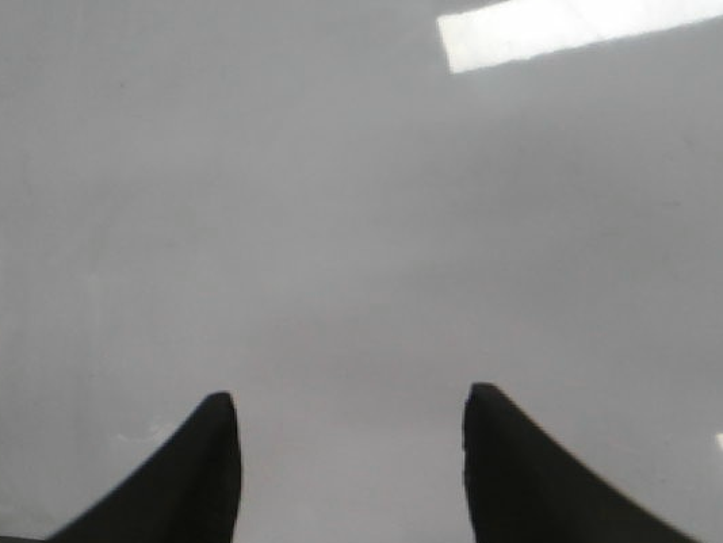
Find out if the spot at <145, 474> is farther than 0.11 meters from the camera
No
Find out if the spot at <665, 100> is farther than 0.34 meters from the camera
No
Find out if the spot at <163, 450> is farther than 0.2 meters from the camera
No
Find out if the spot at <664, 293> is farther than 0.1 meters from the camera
Yes
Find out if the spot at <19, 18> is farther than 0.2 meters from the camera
Yes
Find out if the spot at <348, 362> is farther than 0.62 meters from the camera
No
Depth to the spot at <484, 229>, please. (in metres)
Roughly 0.253 meters
